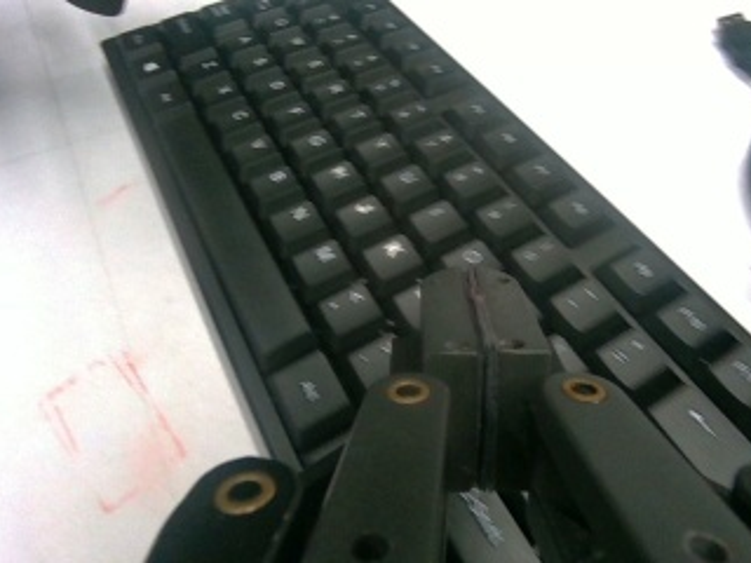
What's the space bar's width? 0.6 inches
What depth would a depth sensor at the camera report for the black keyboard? 6.8 inches
